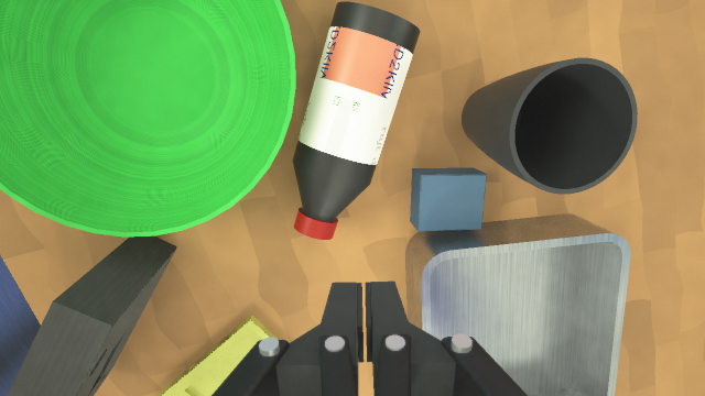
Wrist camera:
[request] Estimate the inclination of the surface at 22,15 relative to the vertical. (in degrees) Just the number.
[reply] 45
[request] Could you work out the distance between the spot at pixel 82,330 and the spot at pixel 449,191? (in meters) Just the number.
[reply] 0.244
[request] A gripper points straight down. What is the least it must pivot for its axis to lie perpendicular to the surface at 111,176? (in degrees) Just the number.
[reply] 46
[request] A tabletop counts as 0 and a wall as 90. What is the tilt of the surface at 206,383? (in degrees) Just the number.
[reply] 1
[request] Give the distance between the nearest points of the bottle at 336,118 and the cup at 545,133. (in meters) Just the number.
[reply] 0.052
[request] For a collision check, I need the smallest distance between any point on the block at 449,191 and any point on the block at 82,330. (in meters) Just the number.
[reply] 0.186
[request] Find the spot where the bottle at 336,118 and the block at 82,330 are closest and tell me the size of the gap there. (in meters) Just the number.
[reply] 0.095
